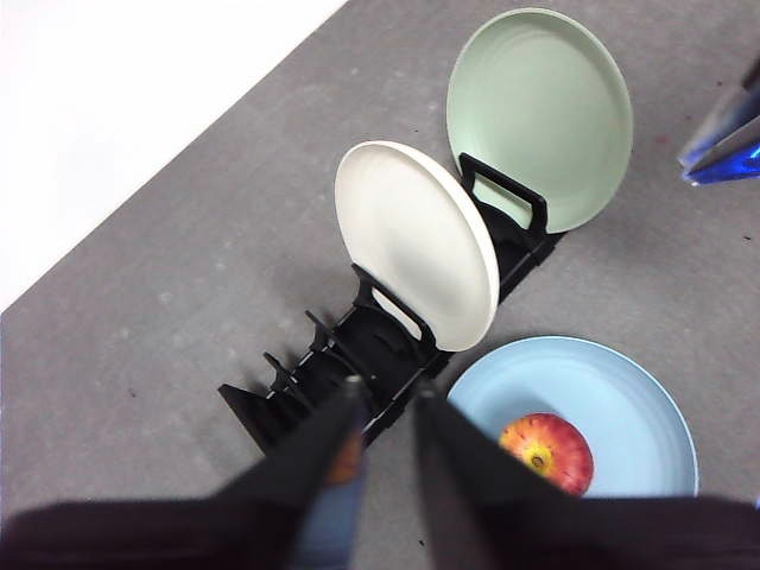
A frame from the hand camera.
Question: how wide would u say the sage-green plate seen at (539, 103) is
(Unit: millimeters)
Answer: Around 184 millimeters, I'd say.

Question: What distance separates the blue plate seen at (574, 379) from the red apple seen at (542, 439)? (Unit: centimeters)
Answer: It comes to 9.0 centimeters.

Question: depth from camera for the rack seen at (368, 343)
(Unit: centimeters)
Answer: The camera is 54.1 centimeters from the rack seen at (368, 343).

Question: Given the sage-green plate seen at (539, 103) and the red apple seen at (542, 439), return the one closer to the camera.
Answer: The red apple is nearer.

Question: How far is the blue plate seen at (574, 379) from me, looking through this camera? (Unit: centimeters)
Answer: 46.7 centimeters, roughly.

